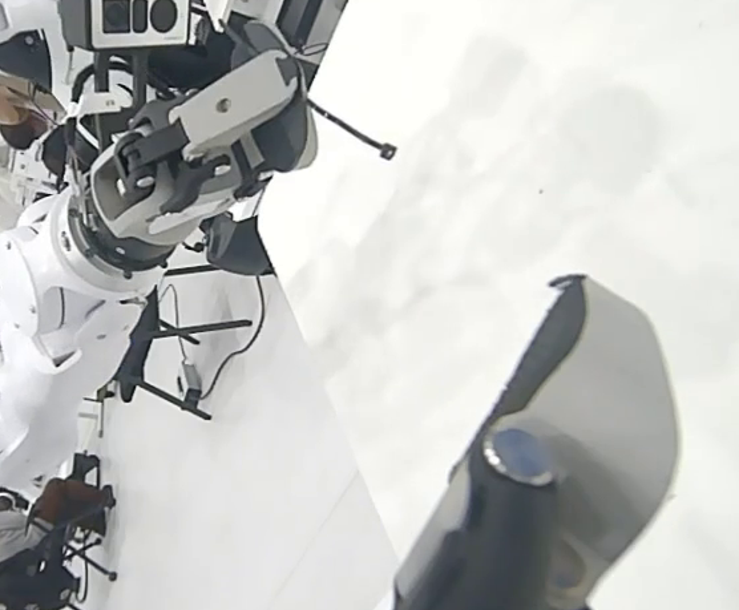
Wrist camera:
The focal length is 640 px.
The point at column 479, row 324 is how far from the camera?
(a) 65 cm
(b) 33 cm
b
depth from camera for the point at column 254, row 400
(a) 152 cm
(b) 98 cm
(c) 63 cm
(d) 235 cm
d
The point at column 205, row 370 or the point at column 457, row 57, farther from camera?
(a) the point at column 457, row 57
(b) the point at column 205, row 370
b
Is the point at column 283, row 556 set back farther from the camera than the point at column 731, row 561?
(a) Yes
(b) No
a
How far is the point at column 254, row 400 from the point at column 457, row 57?
(a) 97 cm
(b) 445 cm
(c) 208 cm
c
Quick one: depth of the point at column 205, row 598?
(a) 127 cm
(b) 240 cm
(c) 67 cm
(d) 455 cm
b
